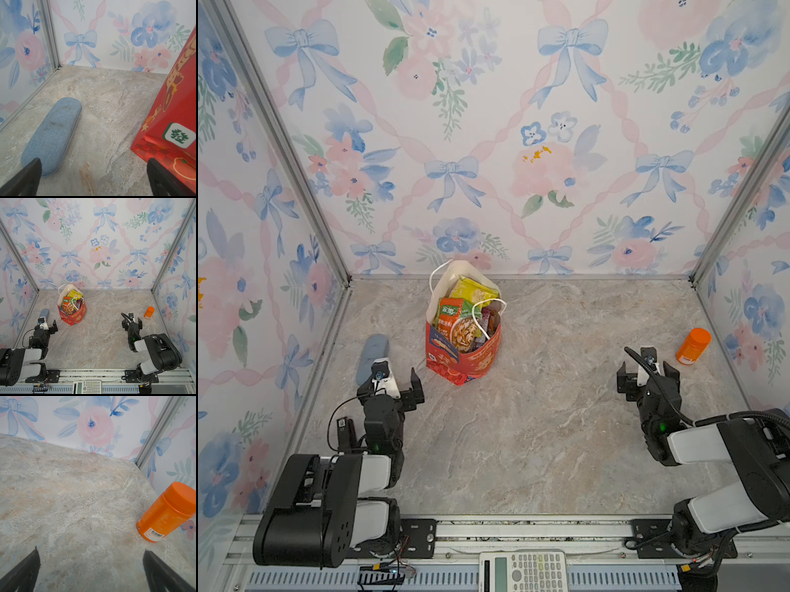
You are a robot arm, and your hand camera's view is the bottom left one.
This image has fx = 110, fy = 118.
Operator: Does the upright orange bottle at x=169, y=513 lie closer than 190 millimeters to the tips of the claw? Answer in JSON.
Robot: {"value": true}
